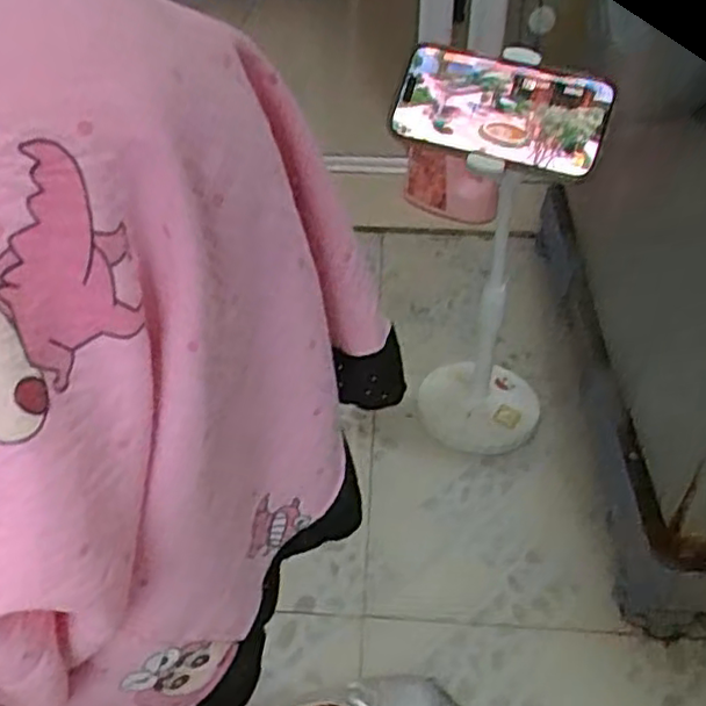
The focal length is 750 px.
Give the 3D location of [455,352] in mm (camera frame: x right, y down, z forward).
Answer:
(112, -1, 821)

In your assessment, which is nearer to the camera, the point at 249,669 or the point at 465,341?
the point at 249,669

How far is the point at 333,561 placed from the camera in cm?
63.3

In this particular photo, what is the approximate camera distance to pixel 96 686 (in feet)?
0.950

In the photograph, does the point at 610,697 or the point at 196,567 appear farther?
the point at 610,697

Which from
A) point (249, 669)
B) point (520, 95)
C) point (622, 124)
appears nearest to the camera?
point (249, 669)

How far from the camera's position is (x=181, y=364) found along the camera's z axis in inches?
8.01

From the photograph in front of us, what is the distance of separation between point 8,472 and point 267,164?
108 mm

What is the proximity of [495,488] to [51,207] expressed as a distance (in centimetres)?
58.1

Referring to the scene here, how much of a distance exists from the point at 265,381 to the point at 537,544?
46.4cm

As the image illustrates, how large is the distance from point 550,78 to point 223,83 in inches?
14.10

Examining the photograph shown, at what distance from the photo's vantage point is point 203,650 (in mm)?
306

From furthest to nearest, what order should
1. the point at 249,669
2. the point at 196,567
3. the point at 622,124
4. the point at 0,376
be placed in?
the point at 622,124
the point at 249,669
the point at 196,567
the point at 0,376

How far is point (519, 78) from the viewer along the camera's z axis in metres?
0.499

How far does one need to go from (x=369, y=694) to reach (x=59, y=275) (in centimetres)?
42.3

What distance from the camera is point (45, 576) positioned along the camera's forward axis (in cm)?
18.5

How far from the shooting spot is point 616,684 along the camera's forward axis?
1.817 ft

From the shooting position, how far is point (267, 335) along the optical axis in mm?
238

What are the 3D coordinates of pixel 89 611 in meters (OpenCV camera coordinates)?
(-0.071, 0.069, 0.203)

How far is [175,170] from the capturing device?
0.181 m

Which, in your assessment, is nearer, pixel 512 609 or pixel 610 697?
pixel 610 697

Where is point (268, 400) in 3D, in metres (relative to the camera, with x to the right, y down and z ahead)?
(-0.029, 0.016, 0.256)

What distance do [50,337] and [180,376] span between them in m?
0.037
